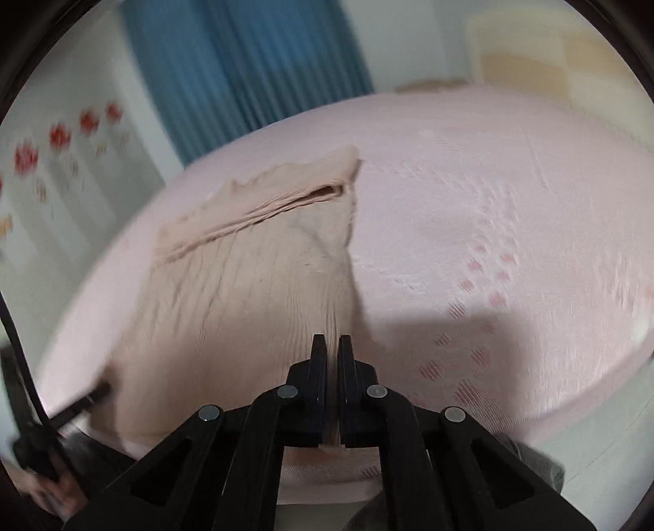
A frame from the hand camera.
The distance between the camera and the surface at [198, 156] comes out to 1.942 m.
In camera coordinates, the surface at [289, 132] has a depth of 0.836 m.
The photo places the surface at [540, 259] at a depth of 0.161 m.
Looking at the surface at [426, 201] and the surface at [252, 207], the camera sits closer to the surface at [426, 201].
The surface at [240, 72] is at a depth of 1.439 m.
